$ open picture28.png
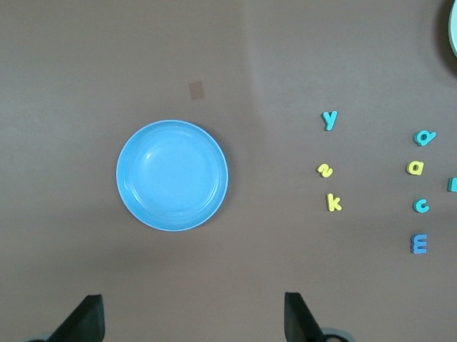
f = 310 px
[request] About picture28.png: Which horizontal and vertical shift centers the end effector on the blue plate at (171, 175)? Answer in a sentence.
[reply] I'd say 7 centimeters left and 4 centimeters up.
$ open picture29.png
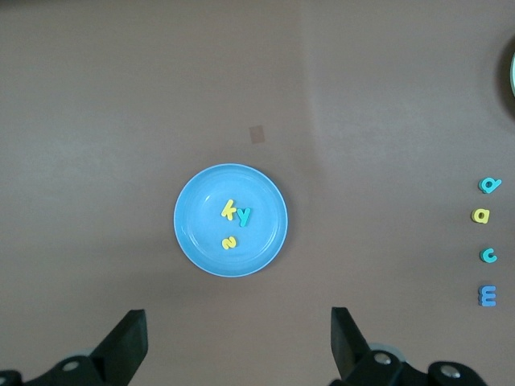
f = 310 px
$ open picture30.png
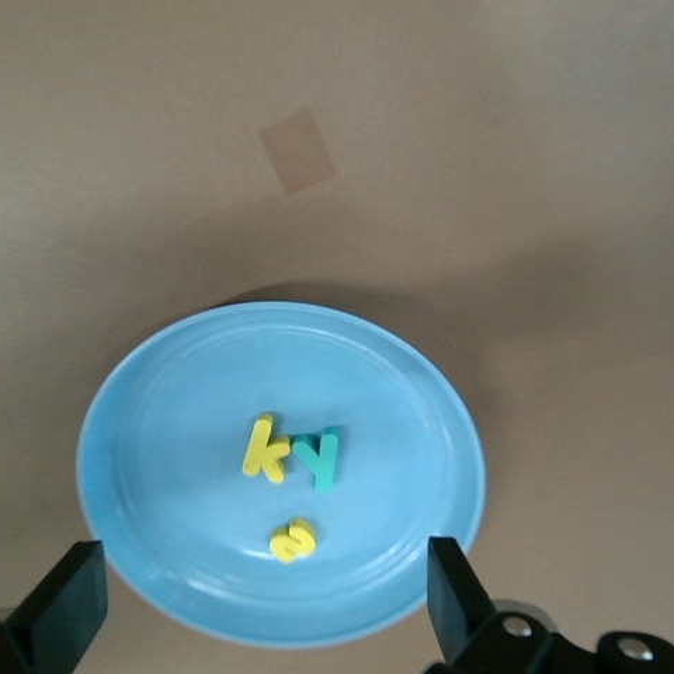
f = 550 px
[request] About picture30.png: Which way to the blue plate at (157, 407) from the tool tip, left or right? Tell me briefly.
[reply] Left, that's it.
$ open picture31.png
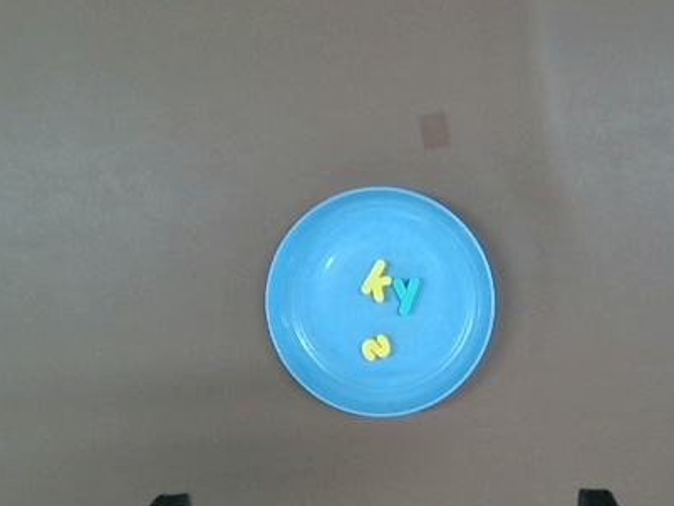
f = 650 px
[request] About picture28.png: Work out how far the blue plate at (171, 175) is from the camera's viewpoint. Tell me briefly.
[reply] Estimated at 56 centimeters.
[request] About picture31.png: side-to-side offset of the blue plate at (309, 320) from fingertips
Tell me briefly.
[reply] Looks like 10 centimeters left.
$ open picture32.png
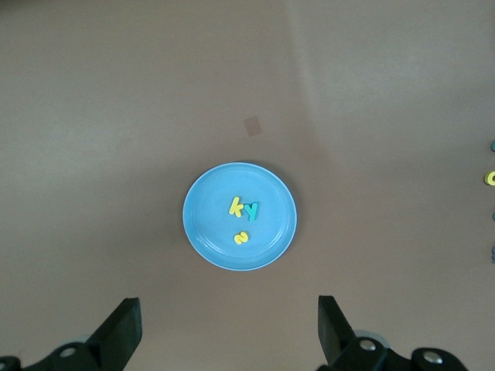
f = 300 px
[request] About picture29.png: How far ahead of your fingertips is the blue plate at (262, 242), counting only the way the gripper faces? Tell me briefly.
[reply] 39 centimeters from the fingertips.
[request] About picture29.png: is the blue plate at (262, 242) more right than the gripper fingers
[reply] yes
